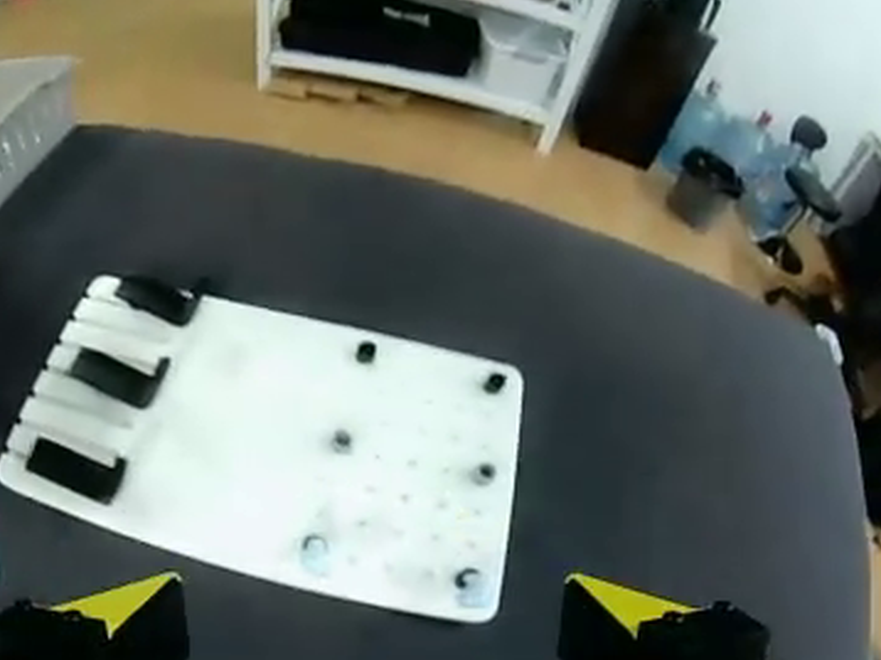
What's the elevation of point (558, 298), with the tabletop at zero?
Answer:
~0.0 centimeters
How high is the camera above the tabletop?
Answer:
~27.2 centimeters
